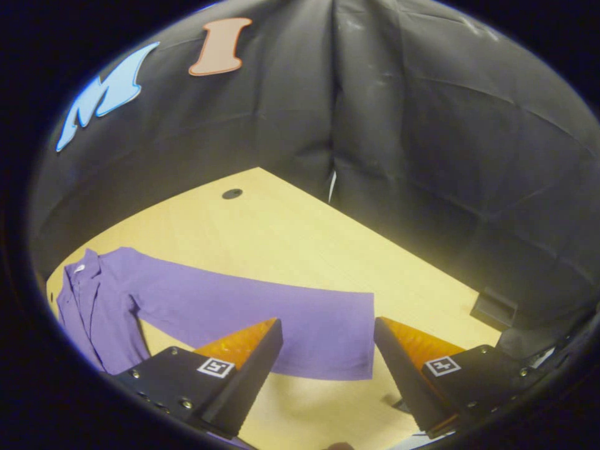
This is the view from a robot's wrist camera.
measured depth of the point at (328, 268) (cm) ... 26.3
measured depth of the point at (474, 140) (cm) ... 27.3
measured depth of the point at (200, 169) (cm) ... 52.3
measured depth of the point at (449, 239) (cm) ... 42.2
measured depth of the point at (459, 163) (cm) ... 32.8
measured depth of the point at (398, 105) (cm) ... 37.7
